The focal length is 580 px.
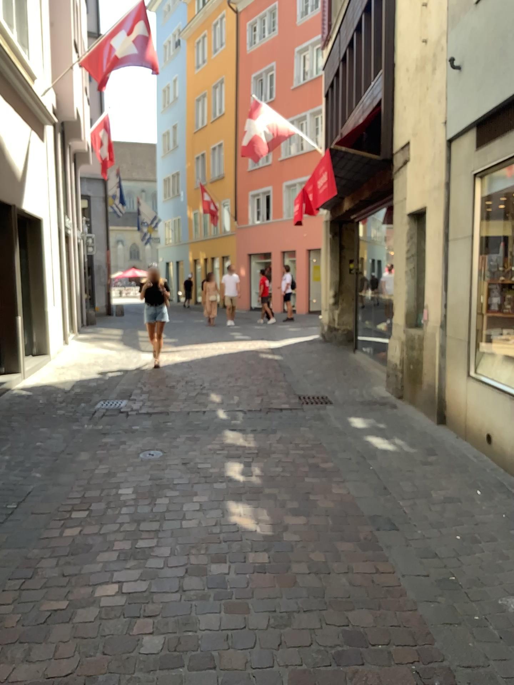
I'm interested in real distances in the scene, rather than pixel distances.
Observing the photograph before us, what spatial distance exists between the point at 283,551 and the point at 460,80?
388 centimetres

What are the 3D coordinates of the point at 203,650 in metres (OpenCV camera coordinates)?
(-0.20, 1.15, 2.15)

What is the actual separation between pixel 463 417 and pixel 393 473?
1.07 metres

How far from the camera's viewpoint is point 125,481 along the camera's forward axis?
3.96 m

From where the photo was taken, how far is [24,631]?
7.53 ft

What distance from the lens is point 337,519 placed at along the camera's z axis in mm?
3350

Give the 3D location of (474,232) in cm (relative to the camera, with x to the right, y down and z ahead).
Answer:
(172, -86, 461)

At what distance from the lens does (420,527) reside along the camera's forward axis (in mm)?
3266

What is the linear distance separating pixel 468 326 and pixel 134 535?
3135 millimetres

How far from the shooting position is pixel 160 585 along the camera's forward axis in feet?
8.52

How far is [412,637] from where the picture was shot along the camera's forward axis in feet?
7.41

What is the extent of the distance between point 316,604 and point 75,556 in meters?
1.25

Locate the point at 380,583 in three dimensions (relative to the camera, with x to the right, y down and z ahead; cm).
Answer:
(56, 111, 264)

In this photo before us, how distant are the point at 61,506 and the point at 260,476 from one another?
4.34 ft

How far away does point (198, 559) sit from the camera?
2842mm

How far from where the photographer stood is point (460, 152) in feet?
15.6

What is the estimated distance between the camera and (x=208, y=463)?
4352 mm
